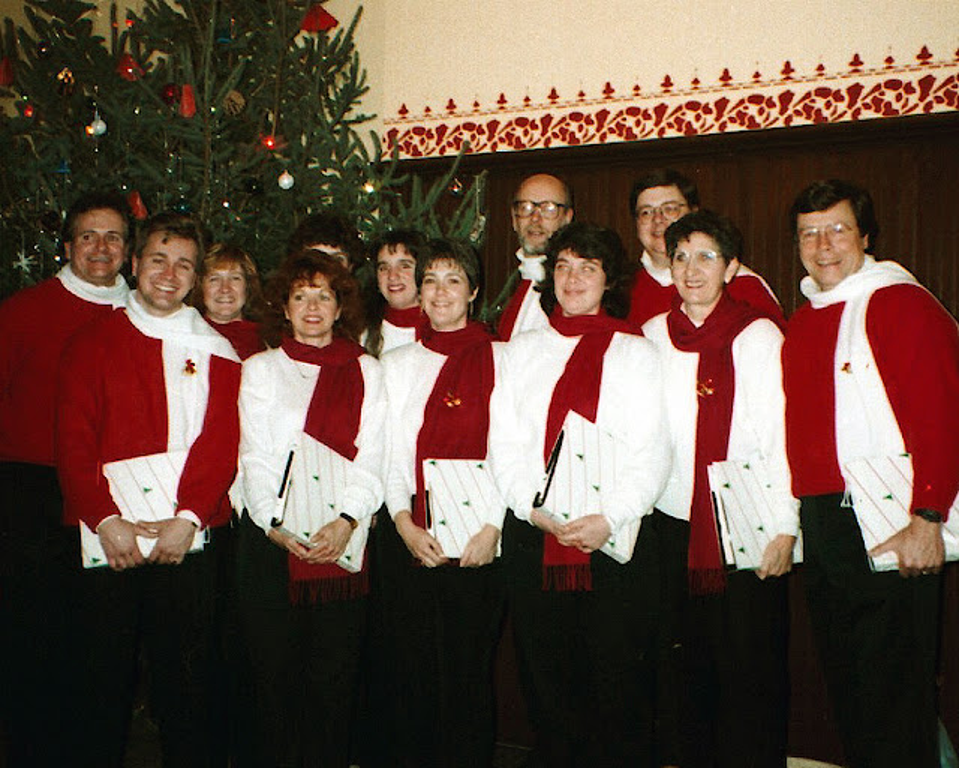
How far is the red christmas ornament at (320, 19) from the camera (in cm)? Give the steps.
Edges: (301, 22), (339, 22)
Actual size ≈ 15.3 cm
Apparent size = 339 - 301 = 38 px
Focal length ≈ 930 px
Distance = focal length × actual size / apparent size = 930 × 15.3 / 38 = 374.4 cm
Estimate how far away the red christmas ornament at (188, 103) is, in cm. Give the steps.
Edges: (187, 84), (187, 118)
Actual size ≈ 12.2 cm
Apparent size = 118 - 84 = 34 px
Distance = focal length × actual size / apparent size = 930 × 12.2 / 34 = 333.7 cm
